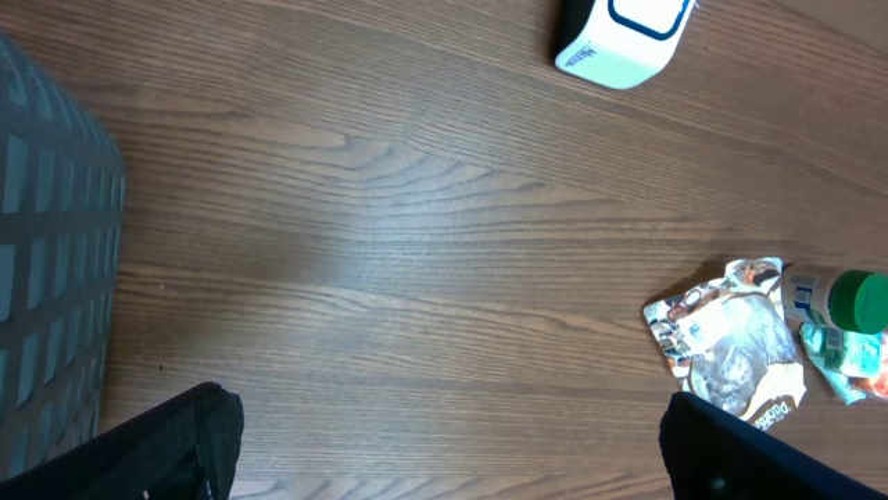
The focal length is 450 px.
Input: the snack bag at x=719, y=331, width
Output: 12.1 cm
